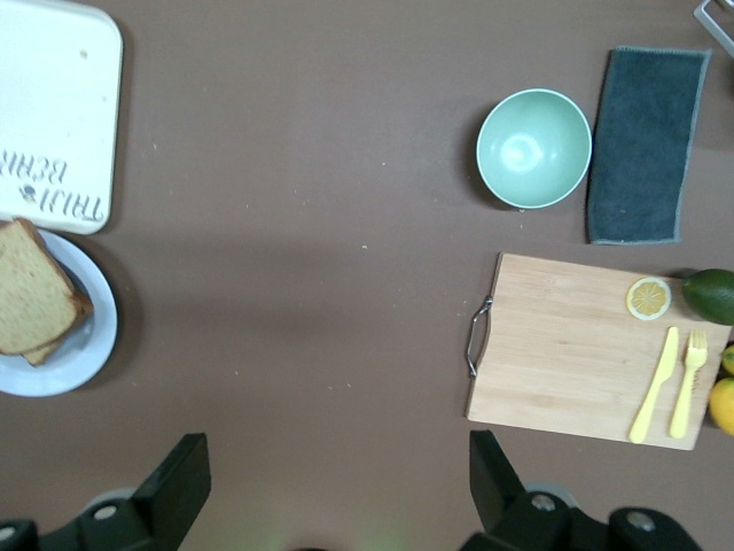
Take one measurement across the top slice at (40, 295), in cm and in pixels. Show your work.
True span ≈ 13.6 cm
Edges: (40, 234), (40, 346)
Apparent span = 346 − 234 = 112 px
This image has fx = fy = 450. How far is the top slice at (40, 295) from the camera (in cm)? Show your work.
Distance = focal length × true span ÷ apparent span = 450 × 13.6 ÷ 112 = 54.6 cm
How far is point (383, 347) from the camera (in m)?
0.603
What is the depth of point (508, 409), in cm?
61.4
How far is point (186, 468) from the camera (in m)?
0.131
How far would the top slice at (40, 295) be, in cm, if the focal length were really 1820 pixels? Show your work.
Distance = focal length × true span ÷ apparent span = 1820 × 13.6 ÷ 112 = 221.0 cm
